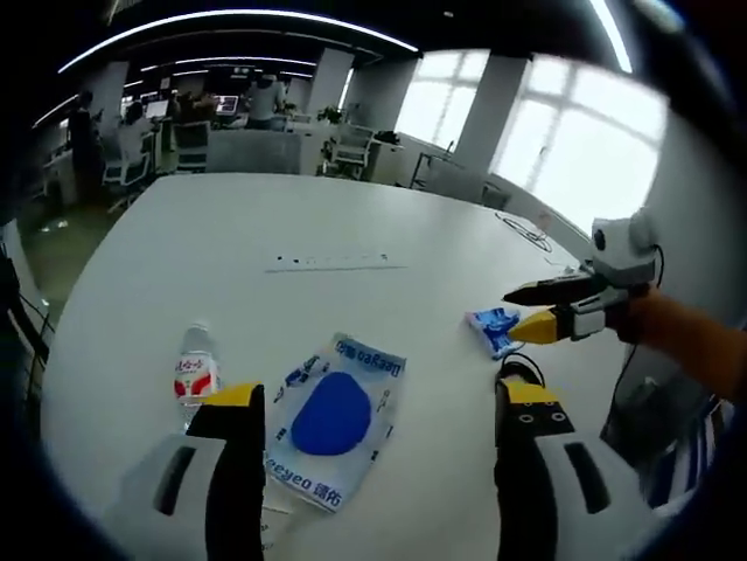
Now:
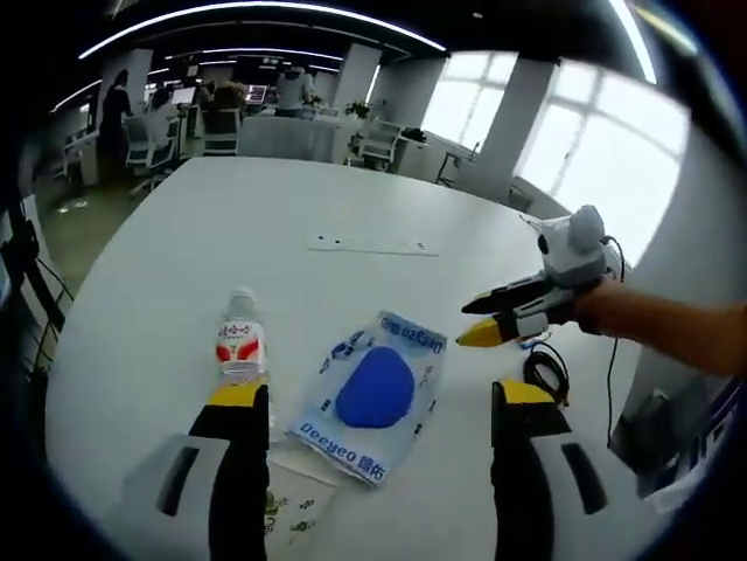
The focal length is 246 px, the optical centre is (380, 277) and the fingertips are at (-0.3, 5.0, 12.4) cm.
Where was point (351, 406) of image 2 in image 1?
[306, 434]
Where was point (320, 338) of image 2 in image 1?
[275, 365]
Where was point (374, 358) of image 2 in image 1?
[328, 384]
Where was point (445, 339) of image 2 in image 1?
[403, 361]
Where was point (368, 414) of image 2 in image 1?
[323, 441]
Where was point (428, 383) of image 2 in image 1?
[386, 408]
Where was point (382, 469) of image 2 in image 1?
[338, 495]
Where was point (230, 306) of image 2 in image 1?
[185, 340]
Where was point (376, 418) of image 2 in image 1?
[332, 446]
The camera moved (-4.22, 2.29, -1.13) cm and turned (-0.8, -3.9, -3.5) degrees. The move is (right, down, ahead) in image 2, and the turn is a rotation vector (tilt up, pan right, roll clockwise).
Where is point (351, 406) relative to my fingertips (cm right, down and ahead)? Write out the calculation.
Same point in image 1: (306, 434)
Lens distortion: too large to triangulate
Depth by eye ≈ 22.7 cm
Right of the camera ≈ -3.0 cm
Down from the camera ≈ 13.2 cm
Offset = (right, down, depth) - fingertips = (-3.0, 13.2, 22.7) - (-0.3, 5.0, 12.4) = (-2.7, 8.2, 10.3) cm
Is that point where the fingertips would close? no
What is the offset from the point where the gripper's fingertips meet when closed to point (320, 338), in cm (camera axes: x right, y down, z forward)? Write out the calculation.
Same point in image 1: (275, 365)
Lens distortion: too large to triangulate
Depth by eye ≈ 29.3 cm
Right of the camera ≈ -7.5 cm
Down from the camera ≈ 7.5 cm
Offset = (right, down, depth) - fingertips = (-7.5, 7.5, 29.3) - (-0.3, 5.0, 12.4) = (-7.2, 2.5, 16.9) cm
Is that point where the fingertips would close? no
